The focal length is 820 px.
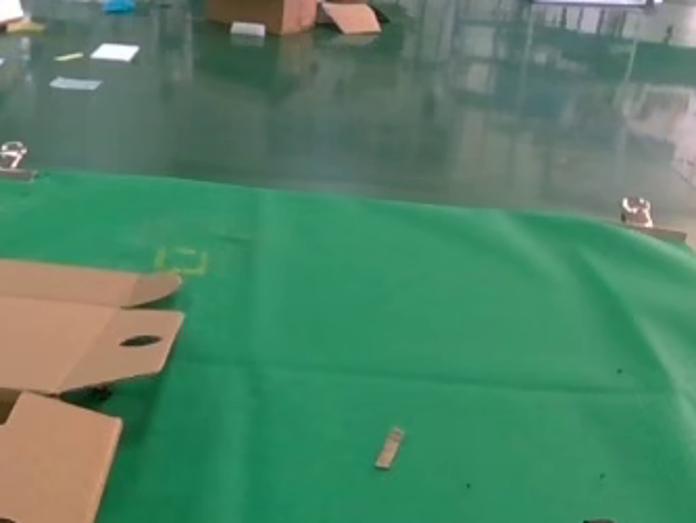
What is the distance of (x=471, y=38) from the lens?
461.2cm

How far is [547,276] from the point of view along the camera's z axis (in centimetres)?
67.8

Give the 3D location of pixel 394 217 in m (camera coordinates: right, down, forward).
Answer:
(0.040, -0.040, 0.743)

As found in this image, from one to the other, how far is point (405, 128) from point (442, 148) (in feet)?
0.742

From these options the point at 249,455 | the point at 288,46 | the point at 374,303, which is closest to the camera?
the point at 249,455

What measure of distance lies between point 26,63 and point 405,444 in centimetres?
335.7

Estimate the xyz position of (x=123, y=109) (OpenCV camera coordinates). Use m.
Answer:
(-0.869, -0.590, 3.068)

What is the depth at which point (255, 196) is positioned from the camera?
0.741 metres

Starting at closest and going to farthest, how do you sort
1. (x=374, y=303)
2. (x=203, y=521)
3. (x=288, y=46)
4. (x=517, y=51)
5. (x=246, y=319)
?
(x=203, y=521)
(x=246, y=319)
(x=374, y=303)
(x=288, y=46)
(x=517, y=51)

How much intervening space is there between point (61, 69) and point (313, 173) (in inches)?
52.93

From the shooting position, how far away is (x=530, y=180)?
3.027 meters

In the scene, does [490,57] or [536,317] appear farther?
[490,57]

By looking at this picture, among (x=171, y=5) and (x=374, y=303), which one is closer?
(x=374, y=303)

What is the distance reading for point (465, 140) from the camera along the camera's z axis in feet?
10.762

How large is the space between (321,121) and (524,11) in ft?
8.039

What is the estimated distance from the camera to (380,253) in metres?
0.678

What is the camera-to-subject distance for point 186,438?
0.451m

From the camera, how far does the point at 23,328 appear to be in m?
0.489

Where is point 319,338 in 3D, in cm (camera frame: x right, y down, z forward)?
(-2.0, 5.1, 55.7)

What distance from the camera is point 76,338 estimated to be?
481 mm

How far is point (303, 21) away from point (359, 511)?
4.087 metres

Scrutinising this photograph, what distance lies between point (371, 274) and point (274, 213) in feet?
0.395
